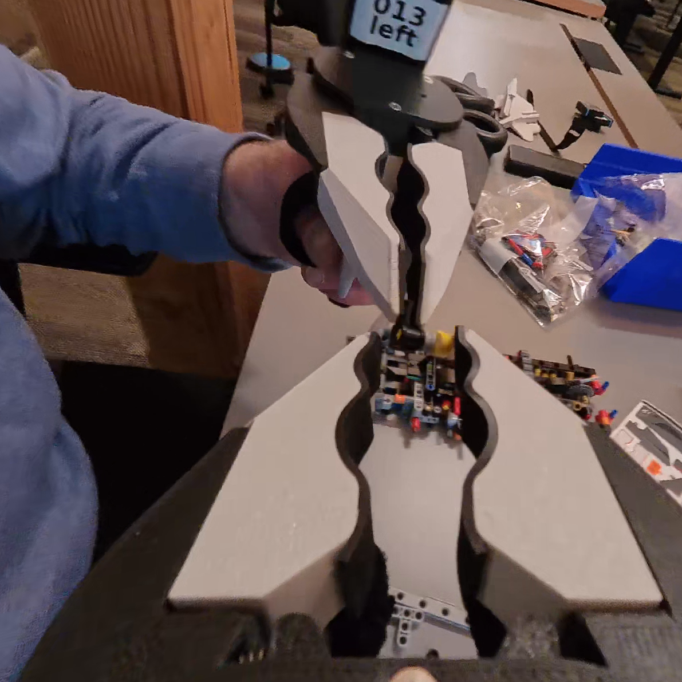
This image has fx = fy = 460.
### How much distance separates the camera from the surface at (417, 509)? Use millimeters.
343 millimeters

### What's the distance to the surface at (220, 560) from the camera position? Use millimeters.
69 millimeters

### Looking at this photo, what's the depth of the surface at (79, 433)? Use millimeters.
448 millimeters

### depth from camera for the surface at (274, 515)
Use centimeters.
7.5 centimeters

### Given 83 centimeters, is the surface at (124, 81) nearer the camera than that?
yes

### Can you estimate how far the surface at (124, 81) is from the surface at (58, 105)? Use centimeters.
27.0 centimeters

